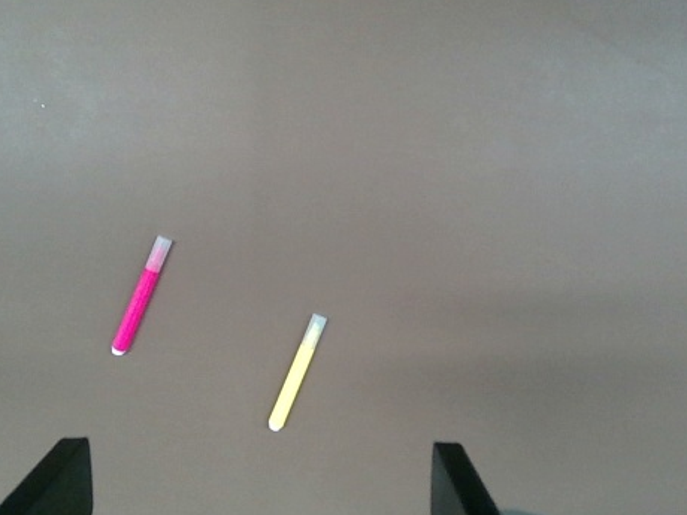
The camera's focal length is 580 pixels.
[request] Please tell me the depth of pixel 616,187 as seen from the camera. Measure in inches. Digits only.
[reply] 24.1
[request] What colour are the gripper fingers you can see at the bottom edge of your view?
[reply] The gripper fingers are black.
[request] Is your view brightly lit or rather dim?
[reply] Rather dim
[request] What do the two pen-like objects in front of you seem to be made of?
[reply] Plastic, by the look of them
[request] Give me the direct distance from the magenta pen @ 138,297 to pixel 141,438. Measure in inches. Digits only.
[reply] 6.1
[request] Estimate the camera's range to pixel 465,94. Measure in inches. Digits only.
[reply] 23.1
[request] In this picture, how far from the camera is the magenta pen @ 138,297? Measure in inches. Digits only.
[reply] 23.0
